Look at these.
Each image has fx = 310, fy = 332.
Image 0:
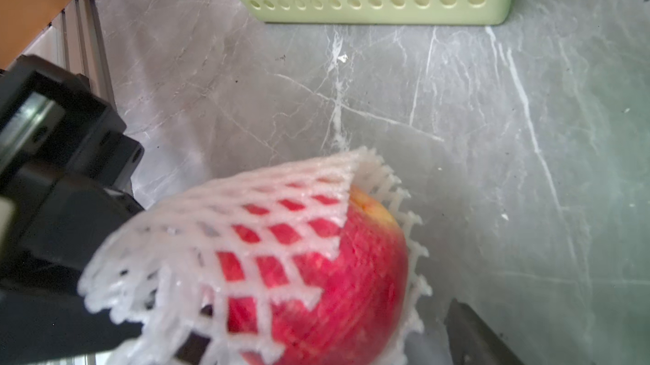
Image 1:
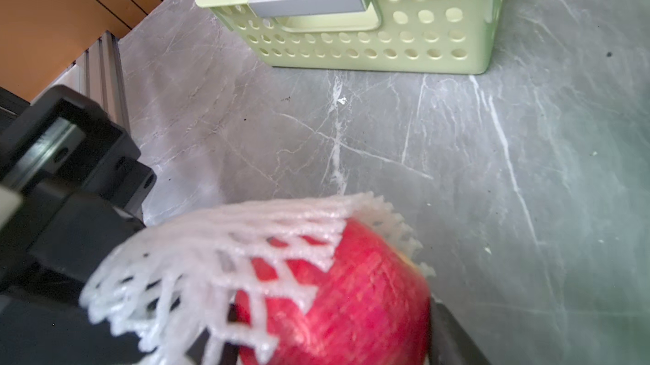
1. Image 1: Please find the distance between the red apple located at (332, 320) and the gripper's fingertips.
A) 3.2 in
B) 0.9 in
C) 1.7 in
B
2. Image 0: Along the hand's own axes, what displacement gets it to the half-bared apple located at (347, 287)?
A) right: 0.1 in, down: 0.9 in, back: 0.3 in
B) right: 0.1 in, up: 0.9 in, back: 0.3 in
B
